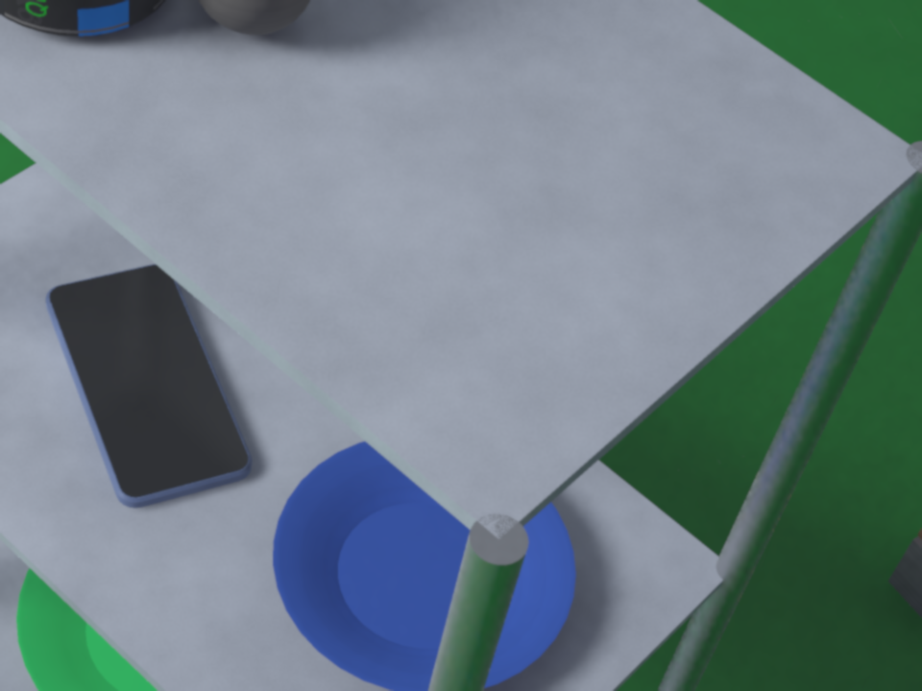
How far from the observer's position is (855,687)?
1.285 meters

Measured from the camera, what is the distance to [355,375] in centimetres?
62.1

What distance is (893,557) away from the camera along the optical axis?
1.357 meters

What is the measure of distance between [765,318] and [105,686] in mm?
598

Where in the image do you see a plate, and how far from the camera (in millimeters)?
(400, 573), 925 millimeters

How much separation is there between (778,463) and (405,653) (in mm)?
198

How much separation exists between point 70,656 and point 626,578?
42.7 centimetres

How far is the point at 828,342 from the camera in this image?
806mm

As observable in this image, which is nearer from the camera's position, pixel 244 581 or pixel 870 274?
pixel 870 274

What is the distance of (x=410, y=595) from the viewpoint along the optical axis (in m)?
0.918

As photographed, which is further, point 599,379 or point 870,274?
point 870,274

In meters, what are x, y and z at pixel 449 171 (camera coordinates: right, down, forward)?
(-0.004, -0.064, 0.685)

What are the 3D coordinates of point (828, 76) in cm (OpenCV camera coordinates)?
(32.7, -24.0, 167.1)

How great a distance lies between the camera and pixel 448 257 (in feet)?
2.161

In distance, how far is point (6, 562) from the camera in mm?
1246

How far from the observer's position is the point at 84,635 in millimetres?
1216

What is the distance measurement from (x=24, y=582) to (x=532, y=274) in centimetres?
65.7

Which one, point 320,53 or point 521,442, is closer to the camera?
point 521,442
